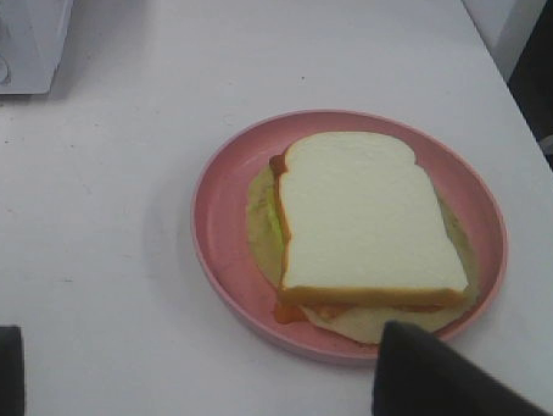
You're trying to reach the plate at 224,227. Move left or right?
Right.

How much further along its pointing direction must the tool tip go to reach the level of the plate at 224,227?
28.8cm.

